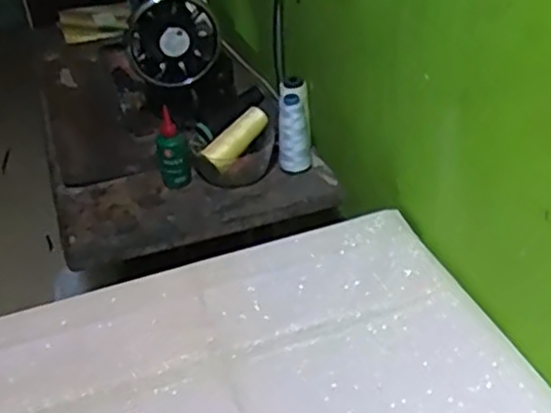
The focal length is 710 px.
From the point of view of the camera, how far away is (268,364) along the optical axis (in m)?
0.73

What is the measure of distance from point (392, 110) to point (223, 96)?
31.1cm

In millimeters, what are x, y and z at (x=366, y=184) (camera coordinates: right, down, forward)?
(127, -30, 990)

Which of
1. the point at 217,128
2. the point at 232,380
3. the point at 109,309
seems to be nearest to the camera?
the point at 232,380

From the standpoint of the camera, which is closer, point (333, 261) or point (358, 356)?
point (358, 356)

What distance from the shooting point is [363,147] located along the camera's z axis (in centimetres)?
98.5

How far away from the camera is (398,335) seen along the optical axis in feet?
2.47

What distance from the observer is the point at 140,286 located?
0.84m

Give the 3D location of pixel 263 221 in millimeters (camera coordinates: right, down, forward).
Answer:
(-16, 21, 962)

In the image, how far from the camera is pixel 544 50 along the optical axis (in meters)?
0.57

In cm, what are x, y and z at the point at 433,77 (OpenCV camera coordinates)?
(16.9, -13.8, 75.8)

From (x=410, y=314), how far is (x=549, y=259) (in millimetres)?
179

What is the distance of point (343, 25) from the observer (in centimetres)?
96.2

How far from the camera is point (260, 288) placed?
0.81m

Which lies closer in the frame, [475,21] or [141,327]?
[475,21]

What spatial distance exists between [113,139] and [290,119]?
0.31 metres

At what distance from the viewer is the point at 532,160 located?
0.63 m

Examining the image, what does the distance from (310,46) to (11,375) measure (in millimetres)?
651

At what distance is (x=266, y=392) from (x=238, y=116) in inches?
16.85

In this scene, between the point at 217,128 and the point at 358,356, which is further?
the point at 217,128

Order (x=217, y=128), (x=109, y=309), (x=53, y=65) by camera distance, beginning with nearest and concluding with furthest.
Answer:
(x=109, y=309), (x=217, y=128), (x=53, y=65)

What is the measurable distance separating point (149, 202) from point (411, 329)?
41.7 centimetres

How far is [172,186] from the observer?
3.324 feet
